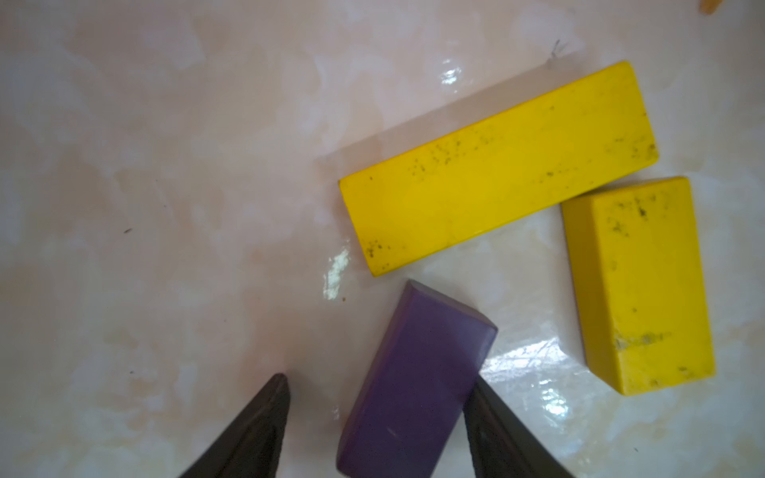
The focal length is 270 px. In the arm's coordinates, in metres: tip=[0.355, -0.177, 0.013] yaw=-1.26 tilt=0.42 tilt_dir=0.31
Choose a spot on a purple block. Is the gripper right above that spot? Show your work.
Purple block: pixel (417, 373)
Where the gripper would land: (378, 386)
Error right in the picture ≈ 0.012 m
Error up in the picture ≈ 0.013 m
Picture right, in the arm's axes = (cos(yaw), sin(yaw)) = (cos(-1.26), sin(-1.26)) = (0.306, -0.952)
Picture up, in the arm's axes = (-sin(yaw), cos(yaw)) = (0.952, 0.306)
Move = error right × picture right + error up × picture up = 0.012 × (0.306, -0.952) + 0.013 × (0.952, 0.306) = (0.016, -0.007) m
Target = tip + move = (0.355, -0.177) + (0.016, -0.007) = (0.371, -0.184) m
Distance to move = √(0.016² + (-0.007)²) = 0.017 m
Lined up (within 0.02 m)? 0.017 < 0.02, so yes
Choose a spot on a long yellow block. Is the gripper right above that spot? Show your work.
Long yellow block: pixel (496, 165)
Where the gripper would land: (378, 386)
Error right in the picture ≈ 0.035 m
Error up in the picture ≈ 0.070 m
Picture right, in the arm's axes = (cos(yaw), sin(yaw)) = (cos(-1.26), sin(-1.26)) = (0.306, -0.952)
Picture up, in the arm's axes = (-sin(yaw), cos(yaw)) = (0.952, 0.306)
Move = error right × picture right + error up × picture up = 0.035 × (0.306, -0.952) + 0.070 × (0.952, 0.306) = (0.077, -0.012) m
Target = tip + move = (0.355, -0.177) + (0.077, -0.012) = (0.432, -0.189) m
Distance to move = √(0.077² + (-0.012)²) = 0.078 m
Lined up (within 0.02 m)? 0.078 ≥ 0.02, so no
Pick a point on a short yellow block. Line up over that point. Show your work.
Short yellow block: pixel (638, 285)
Where the gripper would land: (378, 386)
Error right in the picture ≈ 0.078 m
Error up in the picture ≈ 0.037 m
Picture right, in the arm's axes = (cos(yaw), sin(yaw)) = (cos(-1.26), sin(-1.26)) = (0.306, -0.952)
Picture up, in the arm's axes = (-sin(yaw), cos(yaw)) = (0.952, 0.306)
Move = error right × picture right + error up × picture up = 0.078 × (0.306, -0.952) + 0.037 × (0.952, 0.306) = (0.059, -0.063) m
Target = tip + move = (0.355, -0.177) + (0.059, -0.063) = (0.414, -0.240) m
Distance to move = √(0.059² + (-0.063)²) = 0.086 m
Already lined up (within 0.02 m)? 0.086 ≥ 0.02, so no
